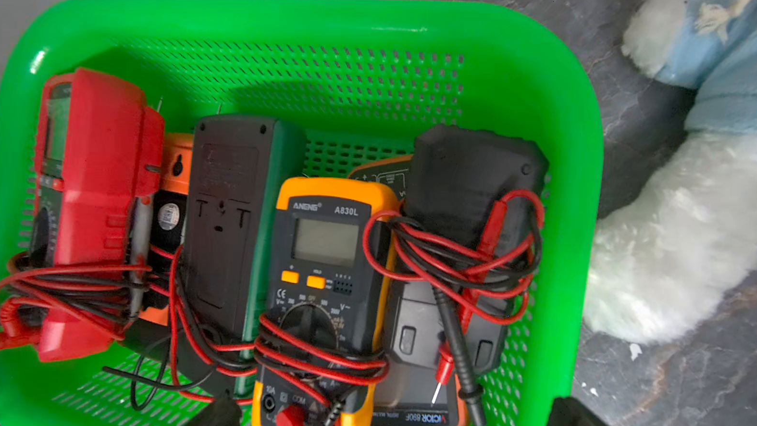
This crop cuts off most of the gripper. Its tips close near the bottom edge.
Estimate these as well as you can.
Query: With respect to the gripper, is the yellow multimeter located at column 326, row 294 located on the left or on the right? Reply in plain English.
Result: Hmm, left.
Query: Is the green basket located at column 365, row 71 positioned to the left or right of the gripper in this frame? Reply in plain English.
Result: Pretty sure it's left.
Query: Along the direction of approach, how far does the green basket located at column 365, row 71 lie ahead of the tips? Reply in plain English.
Result: 15.2 cm forward.
Query: In the gripper frame, how far must I translate up or down so I'm aligned with the green basket located at column 365, row 71? Reply in plain English.
Result: Jog 7.8 cm up.
Query: how far do I still have to push forward to be even with the yellow multimeter located at column 326, row 294
Reply in plain English.
Result: 7.4 cm from the fingertips.
